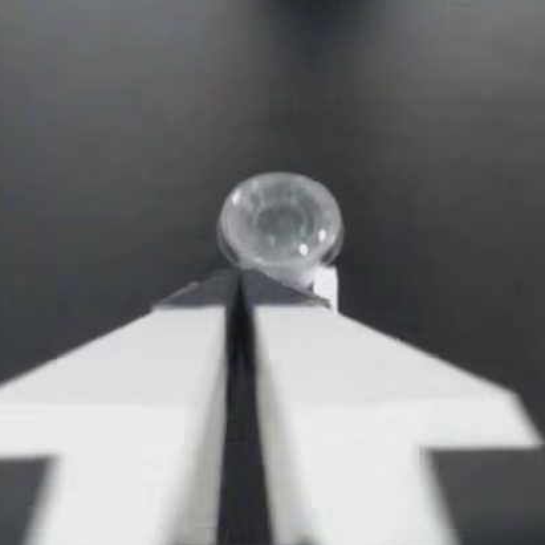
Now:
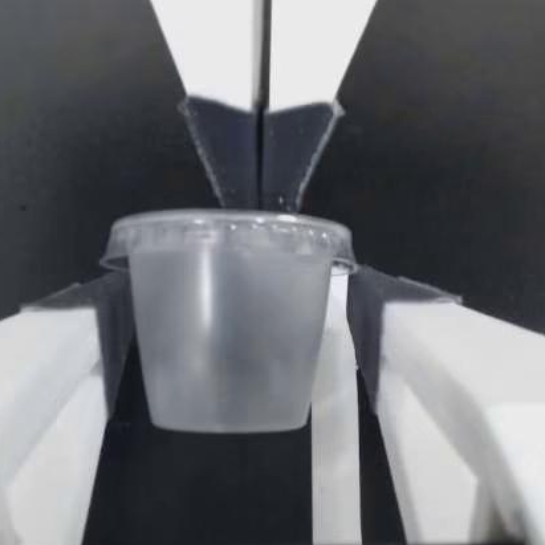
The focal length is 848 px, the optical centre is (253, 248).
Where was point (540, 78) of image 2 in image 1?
[428, 184]
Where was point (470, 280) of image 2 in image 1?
[389, 272]
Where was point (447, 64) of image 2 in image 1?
[382, 177]
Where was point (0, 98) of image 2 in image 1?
[161, 191]
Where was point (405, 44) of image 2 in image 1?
[361, 168]
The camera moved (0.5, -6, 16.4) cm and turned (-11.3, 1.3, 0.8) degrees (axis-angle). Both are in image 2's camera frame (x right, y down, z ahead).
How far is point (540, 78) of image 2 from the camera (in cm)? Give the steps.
In image 1: (428, 184)
Lens distortion: small
Without the rotation = (428, 184) rotated by (11.3, -1.3, -0.8) degrees = (412, 9)
Disparity in x = 412 − 540 = -128 px
Pixels from centre = 412 − 253 = 159 px
Depth = (focal length × move right − pixels from centre × move ahead) ÷ disparity = (848 × 0.5 − 159 × 16.4) ÷ (-128) = (424 − 2607.6) ÷ (-128) = -2183.6 ÷ (-128) = 17.1 cm
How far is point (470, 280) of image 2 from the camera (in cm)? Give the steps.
In image 1: (389, 272)
Lens distortion: small
Without the rotation = (389, 272) rotated by (11.3, -1.3, -0.8) degrees = (370, 102)
Disparity in y = 102 − 280 = -178 px
Pixels from centre = 102 − 248 = -146 px
Depth = (focal length × move down − pixels from centre × move ahead) ÷ disparity = (848 × (-6) − (-146) × 16.4) ÷ (-178) = (-5088 − (-2394.4)) ÷ (-178) = -2693.6 ÷ (-178) = 15.1 cm
